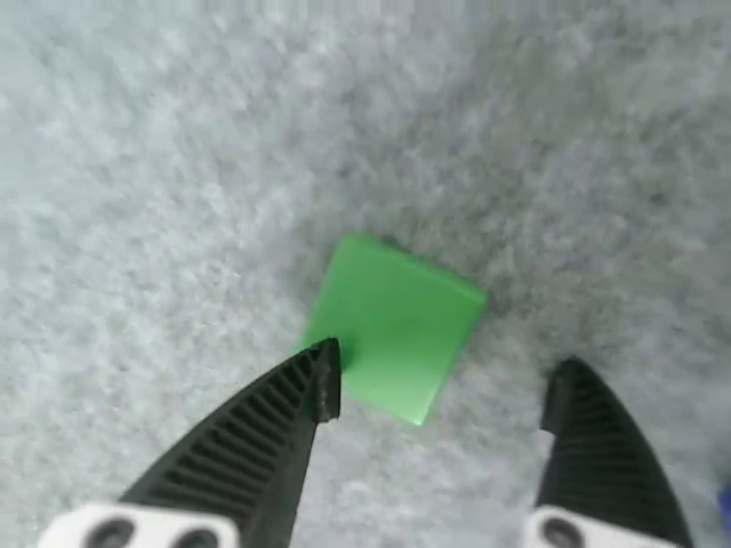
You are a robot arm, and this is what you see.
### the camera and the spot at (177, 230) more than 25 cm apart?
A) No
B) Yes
A

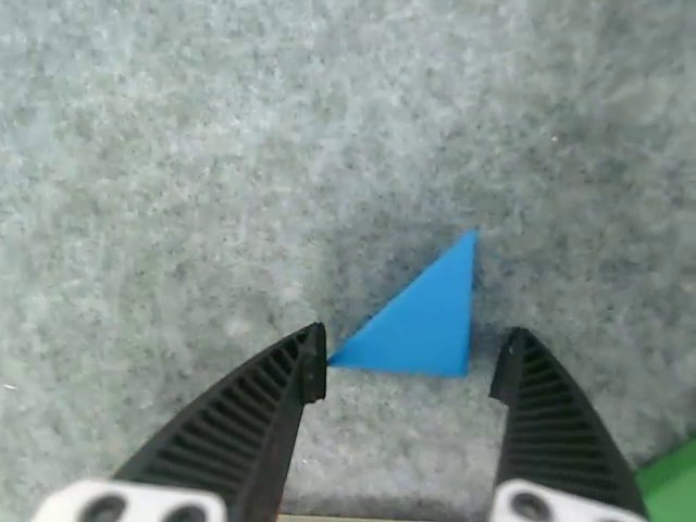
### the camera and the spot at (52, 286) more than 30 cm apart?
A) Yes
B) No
B

